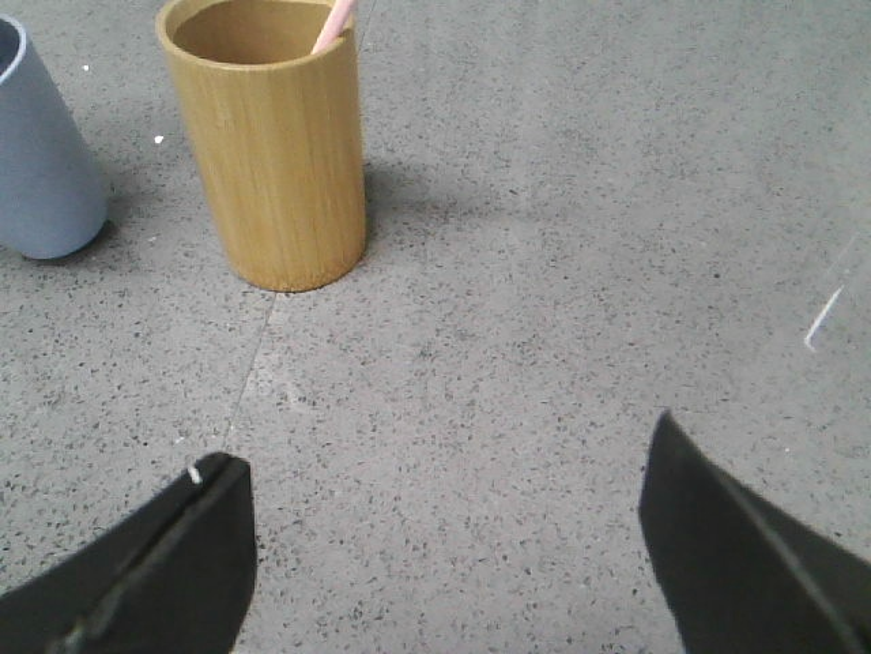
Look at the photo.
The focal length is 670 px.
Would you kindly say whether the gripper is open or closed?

The gripper is open.

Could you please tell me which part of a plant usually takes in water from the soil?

The roots

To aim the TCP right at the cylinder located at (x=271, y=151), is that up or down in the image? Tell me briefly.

Go up.

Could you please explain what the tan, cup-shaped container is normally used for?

A container like that is normally used for holding drinks or small items such as pens and utensils.

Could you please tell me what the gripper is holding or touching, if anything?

The gripper doesn't appear to be holding or touching anything.

